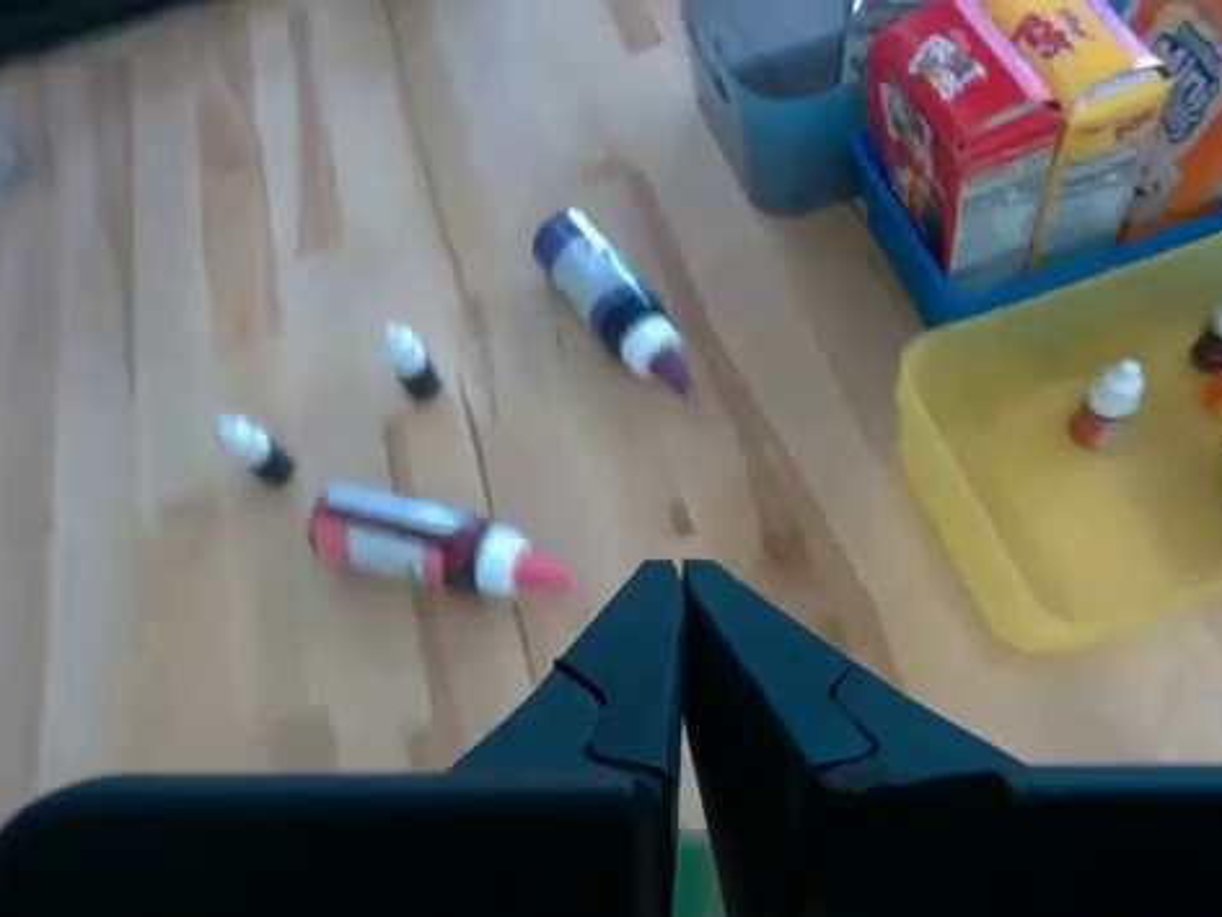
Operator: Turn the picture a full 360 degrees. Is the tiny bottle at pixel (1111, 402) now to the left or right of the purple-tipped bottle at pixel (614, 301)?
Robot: Right
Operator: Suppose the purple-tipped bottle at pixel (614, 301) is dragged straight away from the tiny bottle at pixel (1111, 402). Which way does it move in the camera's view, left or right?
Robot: Left
